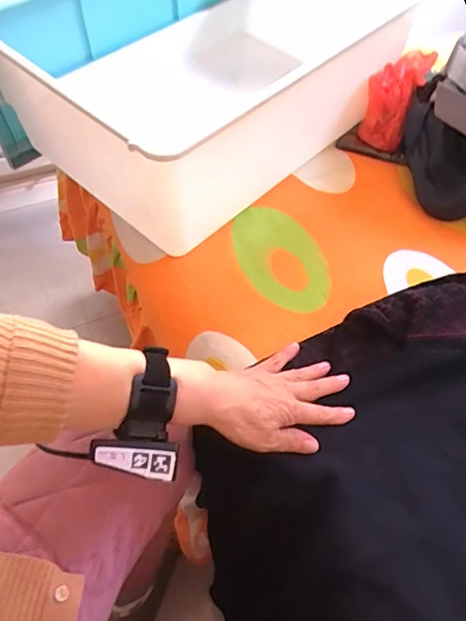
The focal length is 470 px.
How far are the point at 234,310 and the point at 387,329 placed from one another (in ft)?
0.59

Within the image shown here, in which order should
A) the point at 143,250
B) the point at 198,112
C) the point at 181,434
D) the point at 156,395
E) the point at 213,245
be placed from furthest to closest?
the point at 198,112
the point at 143,250
the point at 213,245
the point at 181,434
the point at 156,395

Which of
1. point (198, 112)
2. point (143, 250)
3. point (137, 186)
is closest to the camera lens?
point (137, 186)

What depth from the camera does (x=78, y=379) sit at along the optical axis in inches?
13.17

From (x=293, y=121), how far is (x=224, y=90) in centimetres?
48.0

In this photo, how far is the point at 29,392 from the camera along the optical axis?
1.023ft

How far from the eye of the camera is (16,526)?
1.333 ft

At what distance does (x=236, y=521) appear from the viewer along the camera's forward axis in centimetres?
46.8

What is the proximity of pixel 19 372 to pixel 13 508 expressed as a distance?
0.584ft

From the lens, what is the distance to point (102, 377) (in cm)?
34.5

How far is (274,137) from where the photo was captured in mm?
577

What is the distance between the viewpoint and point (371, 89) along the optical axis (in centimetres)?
72.8

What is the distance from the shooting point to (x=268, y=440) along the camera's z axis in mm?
418

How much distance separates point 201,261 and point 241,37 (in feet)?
1.80

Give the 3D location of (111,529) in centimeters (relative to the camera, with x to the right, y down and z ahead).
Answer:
(-10.9, 19.7, 42.6)

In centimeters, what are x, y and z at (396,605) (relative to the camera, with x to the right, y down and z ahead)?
(12.6, 22.8, 36.5)

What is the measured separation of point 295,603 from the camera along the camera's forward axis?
403mm

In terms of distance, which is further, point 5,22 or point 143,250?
point 143,250

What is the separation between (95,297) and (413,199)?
73.1 cm

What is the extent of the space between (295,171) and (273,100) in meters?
0.20

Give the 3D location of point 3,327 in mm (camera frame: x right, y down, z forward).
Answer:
(-154, 12, 318)

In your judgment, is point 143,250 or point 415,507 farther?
point 143,250

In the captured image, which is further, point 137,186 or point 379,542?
point 137,186
